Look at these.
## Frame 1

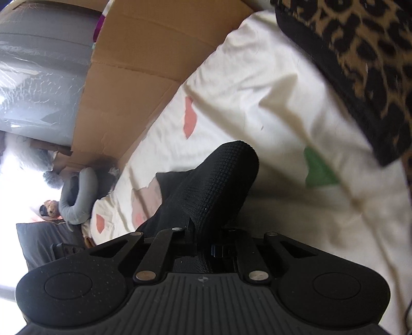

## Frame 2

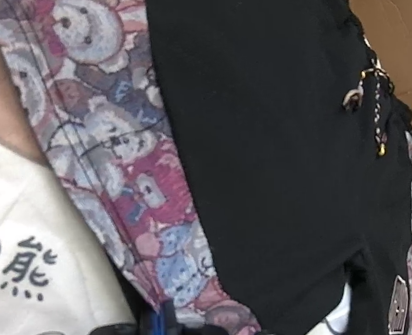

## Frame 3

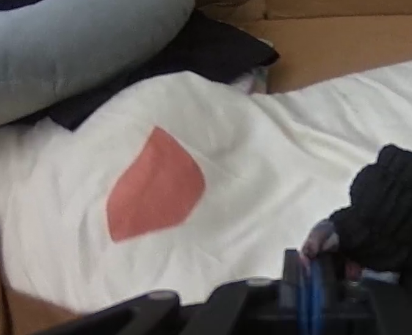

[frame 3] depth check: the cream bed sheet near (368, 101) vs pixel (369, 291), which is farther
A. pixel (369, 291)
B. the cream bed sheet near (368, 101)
B.
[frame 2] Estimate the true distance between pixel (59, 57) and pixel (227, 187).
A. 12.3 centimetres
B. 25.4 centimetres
A.
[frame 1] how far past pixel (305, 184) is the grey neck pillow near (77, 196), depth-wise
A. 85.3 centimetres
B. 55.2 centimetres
B.
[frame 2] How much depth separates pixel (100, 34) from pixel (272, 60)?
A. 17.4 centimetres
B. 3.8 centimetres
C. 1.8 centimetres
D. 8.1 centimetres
D.
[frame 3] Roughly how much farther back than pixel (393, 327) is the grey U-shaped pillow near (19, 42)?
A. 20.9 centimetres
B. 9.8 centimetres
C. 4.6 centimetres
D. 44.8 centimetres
A.
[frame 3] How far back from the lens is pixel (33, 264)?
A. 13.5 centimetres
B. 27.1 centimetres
B.
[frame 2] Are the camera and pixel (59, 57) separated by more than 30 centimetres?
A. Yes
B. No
B.
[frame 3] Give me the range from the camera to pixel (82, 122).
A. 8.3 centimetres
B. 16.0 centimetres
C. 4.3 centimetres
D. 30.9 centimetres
D.
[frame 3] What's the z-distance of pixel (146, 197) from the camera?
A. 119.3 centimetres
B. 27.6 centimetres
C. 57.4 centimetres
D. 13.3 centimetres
B.
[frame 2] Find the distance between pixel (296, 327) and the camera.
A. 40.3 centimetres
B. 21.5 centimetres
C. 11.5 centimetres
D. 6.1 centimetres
B.
